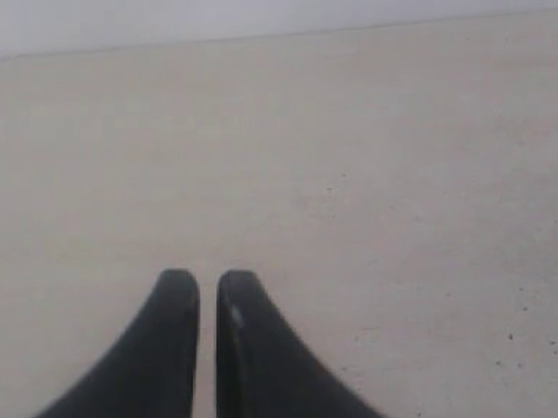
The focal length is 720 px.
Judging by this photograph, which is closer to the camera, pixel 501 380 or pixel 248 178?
pixel 501 380

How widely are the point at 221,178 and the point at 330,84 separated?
0.153 m

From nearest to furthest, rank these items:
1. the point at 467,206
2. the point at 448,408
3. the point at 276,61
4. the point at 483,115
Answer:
the point at 448,408 < the point at 467,206 < the point at 483,115 < the point at 276,61

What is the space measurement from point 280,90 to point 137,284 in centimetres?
24.4

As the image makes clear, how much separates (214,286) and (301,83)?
0.821 ft

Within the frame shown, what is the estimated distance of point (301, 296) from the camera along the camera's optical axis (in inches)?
15.32

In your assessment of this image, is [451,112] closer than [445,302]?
No

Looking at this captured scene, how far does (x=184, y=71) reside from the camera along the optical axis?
0.628 metres

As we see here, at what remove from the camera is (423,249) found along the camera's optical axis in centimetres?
41.6

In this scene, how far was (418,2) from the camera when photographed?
66.8 cm

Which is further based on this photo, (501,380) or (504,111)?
(504,111)

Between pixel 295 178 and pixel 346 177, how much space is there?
0.034 m

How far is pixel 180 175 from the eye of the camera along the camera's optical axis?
19.38 inches

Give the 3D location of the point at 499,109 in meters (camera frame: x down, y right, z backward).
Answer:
(-0.072, 0.159, -0.537)

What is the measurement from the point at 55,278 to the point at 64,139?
0.167 meters

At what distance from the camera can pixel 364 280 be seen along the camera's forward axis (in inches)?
15.64

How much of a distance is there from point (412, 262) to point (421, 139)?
13.3cm

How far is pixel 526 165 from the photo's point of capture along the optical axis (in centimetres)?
47.7

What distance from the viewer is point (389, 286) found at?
0.393 m

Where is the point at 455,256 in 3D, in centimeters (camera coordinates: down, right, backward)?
(2.5, 9.5, -40.8)

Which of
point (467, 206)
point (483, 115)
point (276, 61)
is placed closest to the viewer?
point (467, 206)

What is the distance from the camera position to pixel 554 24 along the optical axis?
2.146 ft

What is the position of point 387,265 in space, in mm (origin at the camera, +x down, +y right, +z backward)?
(30, 59, -406)
